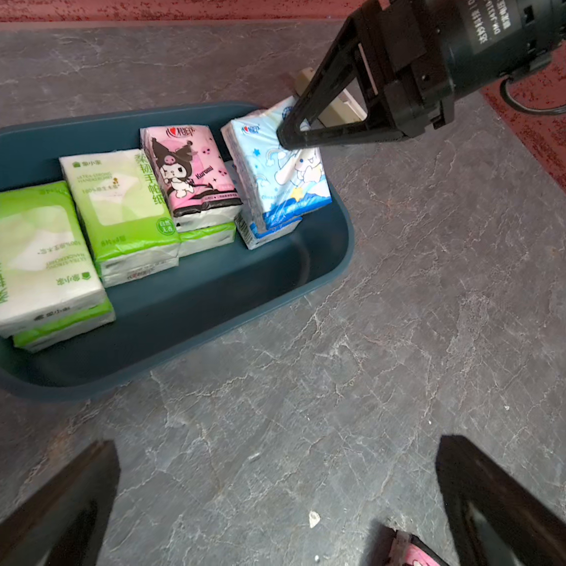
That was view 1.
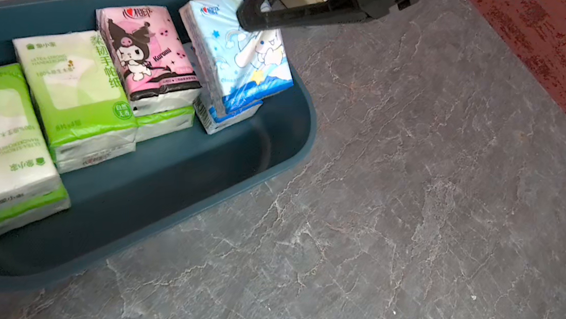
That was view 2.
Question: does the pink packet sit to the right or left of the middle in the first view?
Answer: Left

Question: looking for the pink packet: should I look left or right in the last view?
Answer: Left

